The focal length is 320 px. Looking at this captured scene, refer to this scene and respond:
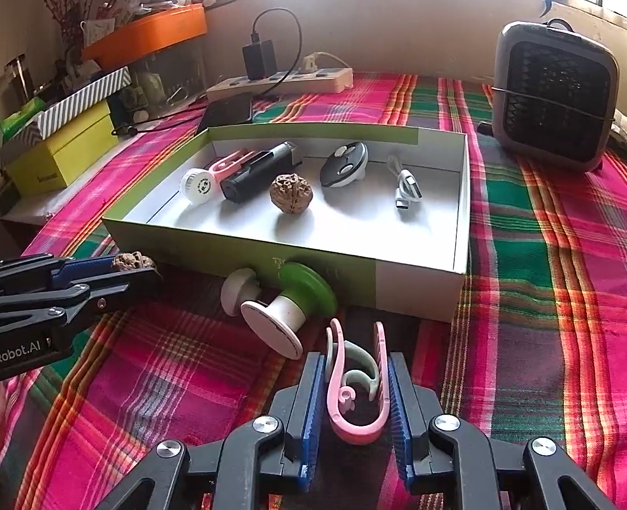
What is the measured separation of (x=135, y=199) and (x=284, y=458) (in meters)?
0.23

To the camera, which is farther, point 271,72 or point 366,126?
point 271,72

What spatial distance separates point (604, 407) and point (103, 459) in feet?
0.79

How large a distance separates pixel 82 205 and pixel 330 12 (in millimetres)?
508

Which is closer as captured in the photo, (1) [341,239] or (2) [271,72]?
(1) [341,239]

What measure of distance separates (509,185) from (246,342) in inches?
8.46

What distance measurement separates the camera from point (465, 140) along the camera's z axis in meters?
0.20

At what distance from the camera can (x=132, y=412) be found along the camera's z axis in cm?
12.7

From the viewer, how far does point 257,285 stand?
15.7cm

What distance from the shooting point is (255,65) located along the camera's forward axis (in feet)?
1.49

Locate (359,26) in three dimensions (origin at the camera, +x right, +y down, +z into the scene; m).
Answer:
(0.068, -0.414, 0.470)

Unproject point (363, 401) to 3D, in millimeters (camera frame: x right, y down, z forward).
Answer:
(17, 53, 107)

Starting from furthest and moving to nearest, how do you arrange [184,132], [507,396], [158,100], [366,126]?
[158,100]
[184,132]
[366,126]
[507,396]

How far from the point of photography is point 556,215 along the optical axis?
0.588 ft

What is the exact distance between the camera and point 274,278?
158mm

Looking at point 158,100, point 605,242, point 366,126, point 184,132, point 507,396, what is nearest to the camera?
point 507,396

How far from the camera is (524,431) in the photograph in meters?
0.09

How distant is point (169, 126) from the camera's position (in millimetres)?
450

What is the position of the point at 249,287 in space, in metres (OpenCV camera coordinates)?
(-0.031, 0.015, 0.152)

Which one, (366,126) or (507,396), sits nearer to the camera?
(507,396)

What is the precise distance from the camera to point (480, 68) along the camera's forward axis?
17.28 inches

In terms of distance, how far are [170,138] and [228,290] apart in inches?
13.66

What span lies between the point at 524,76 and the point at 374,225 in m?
0.19
